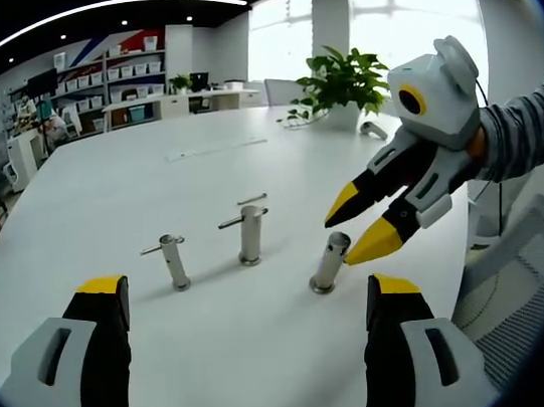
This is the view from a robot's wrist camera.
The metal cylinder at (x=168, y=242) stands 63 millimetres high.
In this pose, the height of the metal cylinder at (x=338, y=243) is 66 millimetres.
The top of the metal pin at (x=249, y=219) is 65 millimetres above the table.
